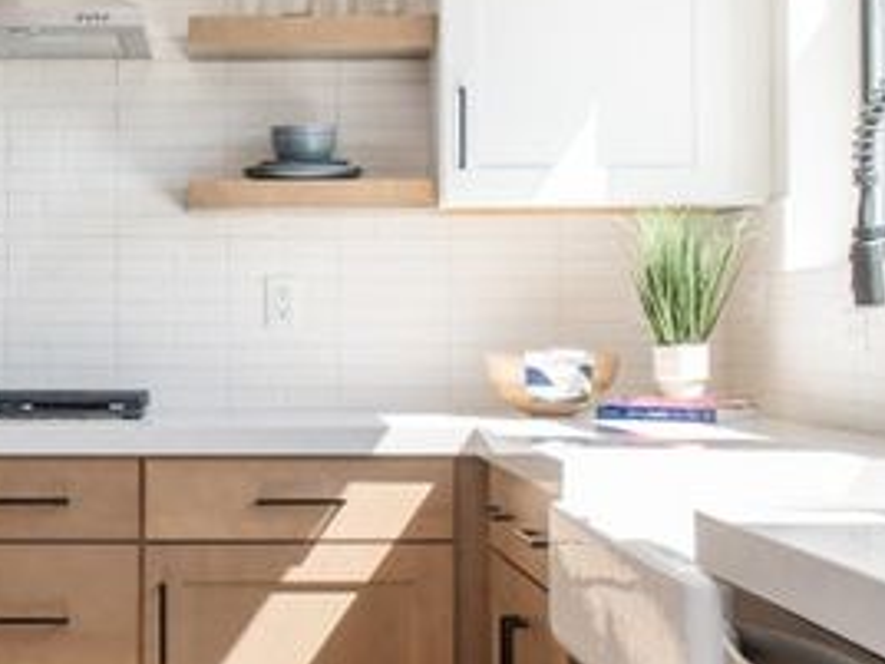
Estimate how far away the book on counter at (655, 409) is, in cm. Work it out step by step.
Edge pixels: (595, 411), (717, 412)
Physical size ~ 21.8 cm
Size in pixels = sqrt((717 - 595)**2 + (412 - 411)**2) = 122 px
Focal length ~ 1910 px
Depth = focal length * physical size / size in pixels = 1910 * 21.8 / 122 = 341.3 cm
